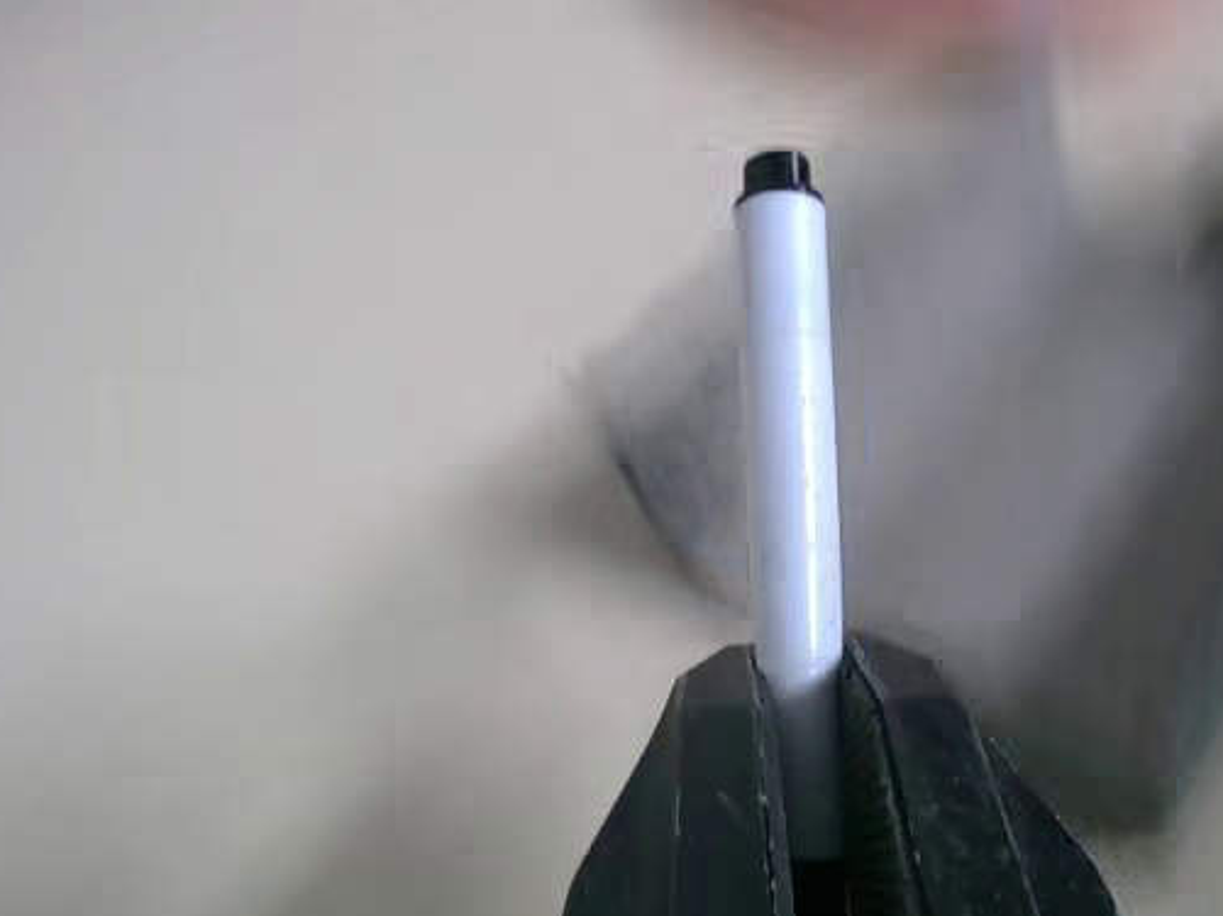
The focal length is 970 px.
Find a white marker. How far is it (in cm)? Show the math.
Position in the image: (782, 216)
Endpoints: (778, 152), (807, 857)
Span in the image = √((807 - 778)² + (857 - 152)²) = 706 px
Actual span ≈ 6.6 cm
Depth = focal length × actual span / span in the image = 970 × 6.6 / 706 = 9.1 cm
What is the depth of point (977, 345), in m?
0.193
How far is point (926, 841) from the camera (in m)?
0.063
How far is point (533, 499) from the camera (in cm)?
17.6
